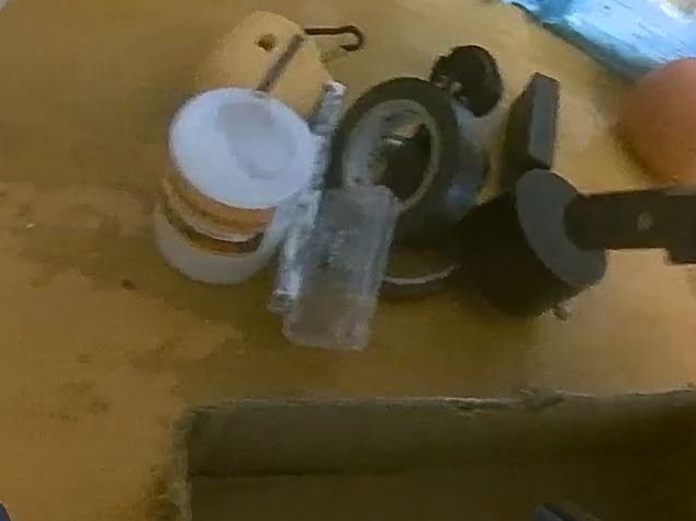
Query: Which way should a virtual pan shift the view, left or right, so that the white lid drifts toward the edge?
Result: right
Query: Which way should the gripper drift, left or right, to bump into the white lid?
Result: left
